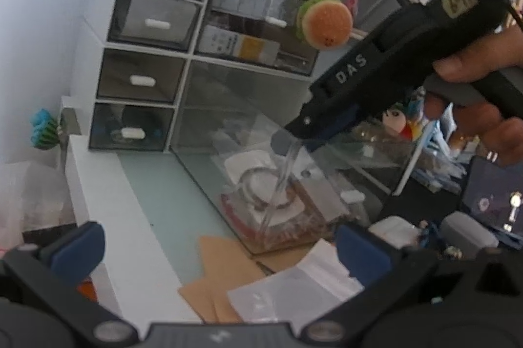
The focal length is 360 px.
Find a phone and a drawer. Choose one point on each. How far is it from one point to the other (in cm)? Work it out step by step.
Phone: pixel (506, 199), depth ≈ 33.1 cm
Drawer: pixel (129, 75), depth ≈ 27.9 cm
Difference across the image ≈ 43.7 cm
Depth difference = 33.1 - 27.9 = 5.2 cm
Distance = √(difference across the image² + depth difference²) = √(43.7² + 5.2²) = 44.0 cm
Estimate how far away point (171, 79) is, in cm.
29.8
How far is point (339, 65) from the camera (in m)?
0.20
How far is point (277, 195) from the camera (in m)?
0.21
